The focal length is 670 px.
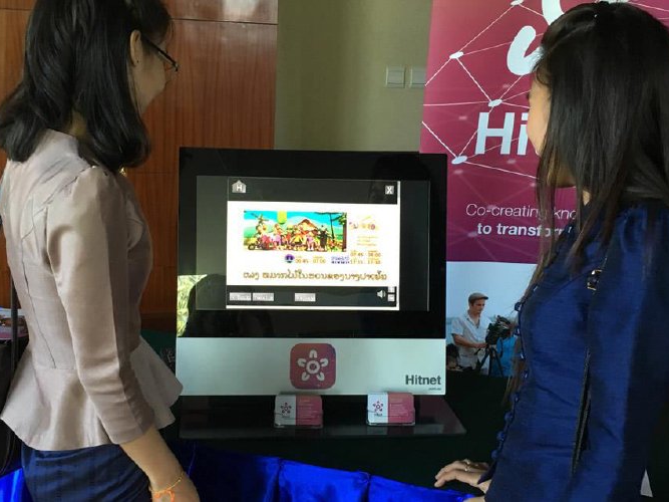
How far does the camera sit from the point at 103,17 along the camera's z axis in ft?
2.85

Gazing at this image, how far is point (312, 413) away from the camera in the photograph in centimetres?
128

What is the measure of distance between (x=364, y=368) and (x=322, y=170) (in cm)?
40

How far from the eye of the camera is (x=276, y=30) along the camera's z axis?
2752 millimetres

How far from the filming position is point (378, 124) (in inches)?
140

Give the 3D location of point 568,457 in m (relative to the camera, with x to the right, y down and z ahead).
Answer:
(0.30, 0.27, 0.87)

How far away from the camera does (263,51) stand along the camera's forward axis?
2761 millimetres

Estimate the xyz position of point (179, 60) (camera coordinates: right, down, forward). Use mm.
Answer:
(-638, -780, 2724)

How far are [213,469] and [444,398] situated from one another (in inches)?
20.7

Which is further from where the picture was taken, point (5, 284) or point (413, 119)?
point (413, 119)

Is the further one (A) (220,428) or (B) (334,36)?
(B) (334,36)

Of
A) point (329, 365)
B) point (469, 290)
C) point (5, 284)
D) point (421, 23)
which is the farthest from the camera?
point (421, 23)

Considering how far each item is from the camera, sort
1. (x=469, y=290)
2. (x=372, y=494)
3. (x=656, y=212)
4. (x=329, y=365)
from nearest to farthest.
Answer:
(x=656, y=212), (x=372, y=494), (x=329, y=365), (x=469, y=290)

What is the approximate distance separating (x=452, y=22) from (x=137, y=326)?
1485 mm

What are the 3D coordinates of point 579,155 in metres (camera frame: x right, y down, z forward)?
(0.31, -0.12, 0.86)

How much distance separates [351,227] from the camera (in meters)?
1.32

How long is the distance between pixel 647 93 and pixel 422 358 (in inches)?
26.9

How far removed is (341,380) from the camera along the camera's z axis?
52.2 inches

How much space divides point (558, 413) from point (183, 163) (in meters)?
0.82

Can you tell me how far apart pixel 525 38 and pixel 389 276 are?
1.06 m

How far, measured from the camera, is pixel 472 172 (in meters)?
2.06

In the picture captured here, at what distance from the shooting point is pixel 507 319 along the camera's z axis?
205 centimetres

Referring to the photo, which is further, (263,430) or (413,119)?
(413,119)
